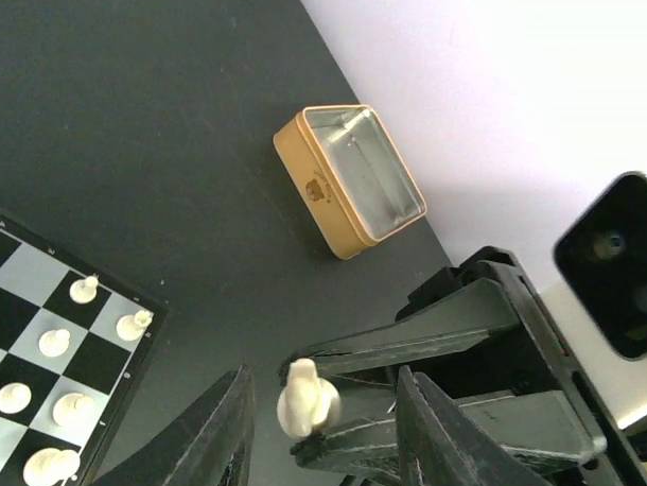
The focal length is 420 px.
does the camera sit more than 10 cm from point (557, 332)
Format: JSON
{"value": true}
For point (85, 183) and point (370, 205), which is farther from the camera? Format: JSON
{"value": "point (370, 205)"}
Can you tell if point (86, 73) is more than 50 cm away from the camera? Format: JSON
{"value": false}
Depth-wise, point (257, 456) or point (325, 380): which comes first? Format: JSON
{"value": "point (325, 380)"}
